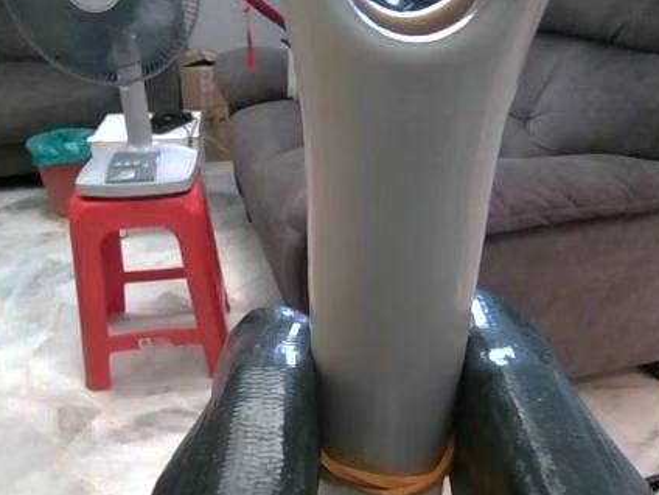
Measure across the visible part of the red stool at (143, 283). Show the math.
Actual size ≈ 28.1 cm
Opposite edges: (78, 294), (220, 272)
Size in pixels = √((220 - 78)² + (294 - 272)²) = 144 px
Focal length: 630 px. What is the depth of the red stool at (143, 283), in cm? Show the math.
Depth = focal length · actual size / size in pixels = 630 · 28.1 / 144 = 122.9 cm
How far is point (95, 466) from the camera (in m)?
1.168
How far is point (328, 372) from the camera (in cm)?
8.0
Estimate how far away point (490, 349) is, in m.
0.079
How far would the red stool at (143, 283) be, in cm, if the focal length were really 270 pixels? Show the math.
Depth = focal length · actual size / size in pixels = 270 · 28.1 / 144 = 52.7 cm
